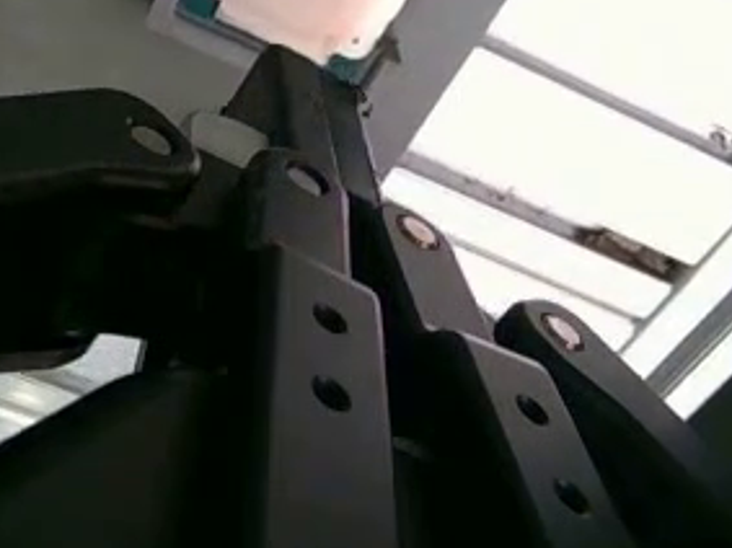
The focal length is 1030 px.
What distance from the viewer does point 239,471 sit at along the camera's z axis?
0.241 feet

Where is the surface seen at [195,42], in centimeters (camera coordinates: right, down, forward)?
(-3.9, -5.3, 22.9)

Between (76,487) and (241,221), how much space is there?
0.043 metres

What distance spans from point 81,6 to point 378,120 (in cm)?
7.9

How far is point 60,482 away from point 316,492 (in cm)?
1.8

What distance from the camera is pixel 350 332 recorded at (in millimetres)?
95

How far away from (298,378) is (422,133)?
0.191 meters

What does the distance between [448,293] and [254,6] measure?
12.3cm

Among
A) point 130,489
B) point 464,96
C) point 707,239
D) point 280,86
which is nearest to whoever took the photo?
point 130,489

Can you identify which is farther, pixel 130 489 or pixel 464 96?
pixel 464 96

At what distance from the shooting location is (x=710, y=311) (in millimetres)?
316

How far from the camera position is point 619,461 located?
0.359ft

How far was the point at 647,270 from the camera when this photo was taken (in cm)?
30.7

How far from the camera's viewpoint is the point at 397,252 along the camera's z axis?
0.122 m

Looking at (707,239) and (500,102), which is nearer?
(500,102)

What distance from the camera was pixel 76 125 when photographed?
4.09 inches

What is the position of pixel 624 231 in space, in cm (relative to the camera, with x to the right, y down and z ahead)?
(7.0, -1.2, 29.4)

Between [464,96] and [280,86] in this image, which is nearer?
[280,86]

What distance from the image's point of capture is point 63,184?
0.096 m

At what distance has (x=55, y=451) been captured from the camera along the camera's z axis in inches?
2.94

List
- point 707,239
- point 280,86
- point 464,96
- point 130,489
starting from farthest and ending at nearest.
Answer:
point 707,239 > point 464,96 > point 280,86 > point 130,489

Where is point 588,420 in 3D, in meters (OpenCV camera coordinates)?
(0.023, 0.015, 0.113)

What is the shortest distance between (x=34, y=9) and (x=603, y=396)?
174 millimetres
